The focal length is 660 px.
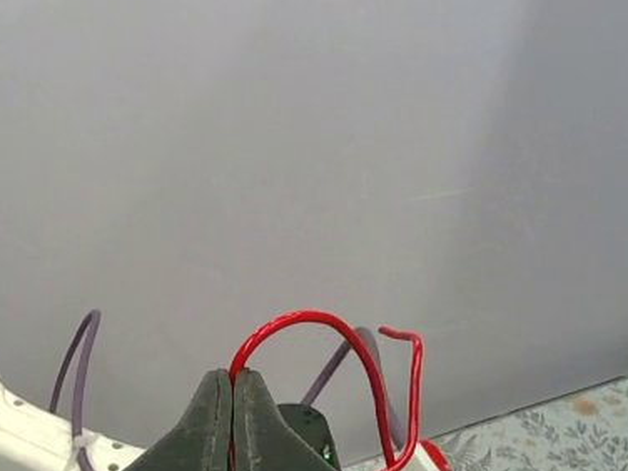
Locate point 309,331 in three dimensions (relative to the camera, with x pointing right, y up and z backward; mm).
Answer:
(-6, -124, -844)

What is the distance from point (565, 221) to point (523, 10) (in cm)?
27.2

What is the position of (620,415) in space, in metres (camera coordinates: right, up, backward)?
(0.399, -0.236, -0.881)

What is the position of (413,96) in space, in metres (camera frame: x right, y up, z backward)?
(0.109, 0.155, -0.771)

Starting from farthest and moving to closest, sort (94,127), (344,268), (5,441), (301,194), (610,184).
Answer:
(610,184)
(344,268)
(301,194)
(94,127)
(5,441)

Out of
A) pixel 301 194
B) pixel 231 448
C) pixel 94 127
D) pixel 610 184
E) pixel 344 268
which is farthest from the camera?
pixel 610 184

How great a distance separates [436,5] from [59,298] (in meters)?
0.529

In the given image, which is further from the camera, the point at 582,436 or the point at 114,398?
the point at 582,436

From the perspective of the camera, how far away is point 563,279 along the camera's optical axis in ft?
3.022

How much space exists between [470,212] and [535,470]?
12.95 inches

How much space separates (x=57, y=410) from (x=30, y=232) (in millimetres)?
238

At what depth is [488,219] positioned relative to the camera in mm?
856

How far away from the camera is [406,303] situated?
0.867m

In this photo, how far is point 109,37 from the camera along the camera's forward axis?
0.659m

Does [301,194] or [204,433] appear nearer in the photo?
[204,433]

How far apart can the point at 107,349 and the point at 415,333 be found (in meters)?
0.403

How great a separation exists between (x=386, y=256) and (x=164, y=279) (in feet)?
0.907

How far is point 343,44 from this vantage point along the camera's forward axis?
28.68 inches

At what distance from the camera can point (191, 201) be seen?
0.741m

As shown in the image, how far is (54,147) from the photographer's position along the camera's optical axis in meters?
0.679

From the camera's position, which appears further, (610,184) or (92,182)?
(610,184)

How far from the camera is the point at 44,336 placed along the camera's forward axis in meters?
0.748

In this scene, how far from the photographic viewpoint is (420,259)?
85.0 cm
